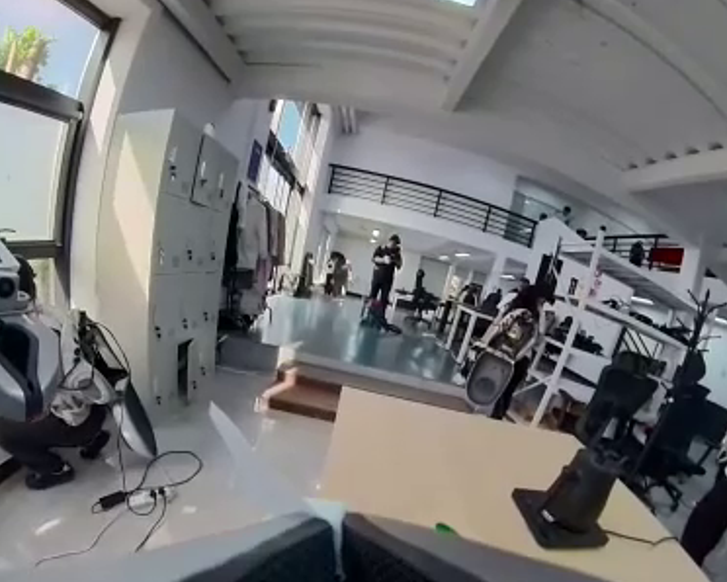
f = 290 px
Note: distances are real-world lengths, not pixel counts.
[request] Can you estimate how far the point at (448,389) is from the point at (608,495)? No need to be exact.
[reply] About 251 cm.
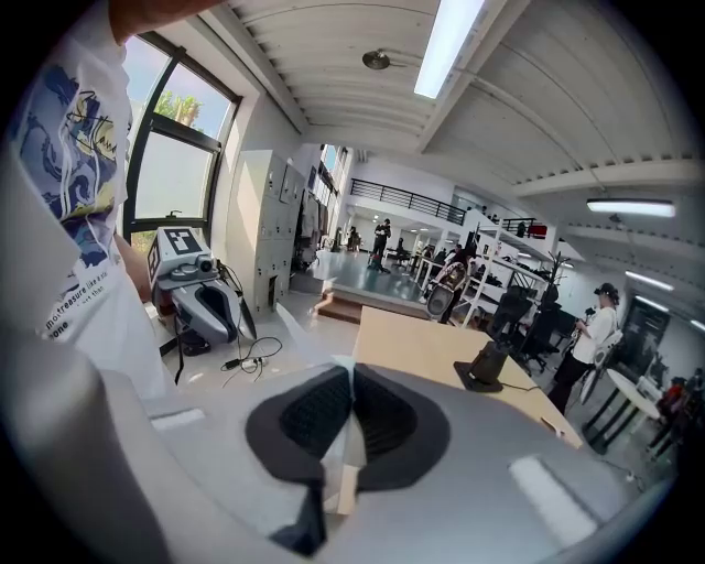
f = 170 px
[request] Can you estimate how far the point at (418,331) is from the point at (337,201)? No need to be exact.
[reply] About 556 cm.
